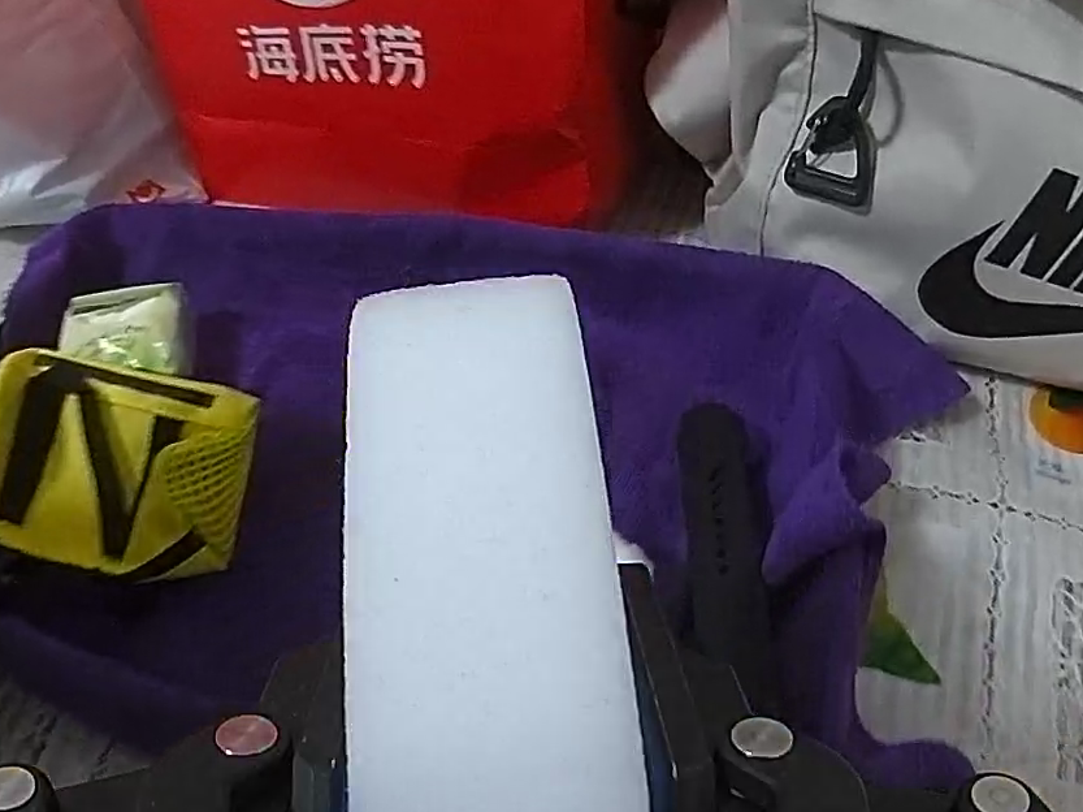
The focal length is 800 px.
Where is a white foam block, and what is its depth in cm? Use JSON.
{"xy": [490, 708], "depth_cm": 8.0}
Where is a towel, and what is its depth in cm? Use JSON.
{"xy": [815, 367], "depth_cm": 25.0}
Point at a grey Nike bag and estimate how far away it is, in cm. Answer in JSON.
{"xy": [1075, 150], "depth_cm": 21.5}
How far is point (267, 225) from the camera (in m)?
0.33
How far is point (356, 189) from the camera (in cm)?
36.3
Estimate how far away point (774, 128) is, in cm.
28.0
